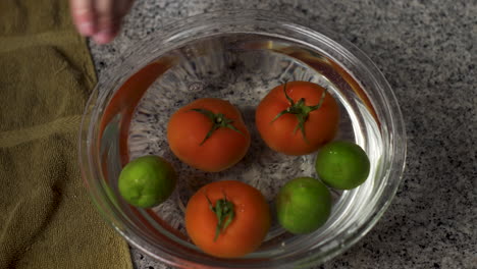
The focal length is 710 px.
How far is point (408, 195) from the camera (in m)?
0.649
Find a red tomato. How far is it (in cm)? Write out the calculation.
Position in the image: (232, 222)
Opposite edges: (186, 219), (270, 218)
Size in pixels = √((270 - 186)² + (219 - 218)²) = 84 px
Actual size ≈ 7.0 cm
Depth = focal length · actual size / size in pixels = 710 · 7.0 / 84 = 59.2 cm
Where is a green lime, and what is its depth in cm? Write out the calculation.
Position in the image: (147, 181)
Opposite edges: (119, 191), (174, 171)
Size in pixels = √((174 - 119)² + (191 - 171)²) = 59 px
Actual size ≈ 4.9 cm
Depth = focal length · actual size / size in pixels = 710 · 4.9 / 59 = 59.0 cm
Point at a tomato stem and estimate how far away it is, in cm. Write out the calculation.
Position in the image: (300, 110)
Opposite edges: (270, 122), (326, 92)
Size in pixels = √((326 - 270)² + (122 - 92)²) = 64 px
Actual size ≈ 5.4 cm
Depth = focal length · actual size / size in pixels = 710 · 5.4 / 64 = 59.9 cm
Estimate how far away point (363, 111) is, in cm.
66.3
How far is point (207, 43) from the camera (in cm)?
67.6
